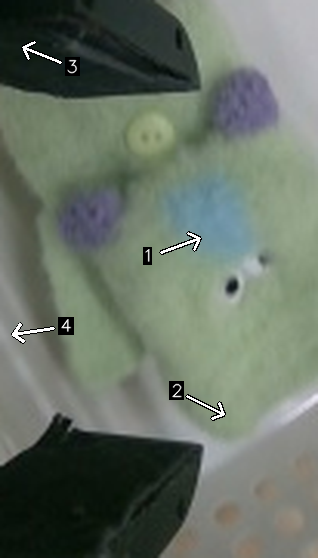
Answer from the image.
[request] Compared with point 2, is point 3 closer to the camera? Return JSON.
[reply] {"result": true}
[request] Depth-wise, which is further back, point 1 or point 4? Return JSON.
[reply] {"result": "point 4"}
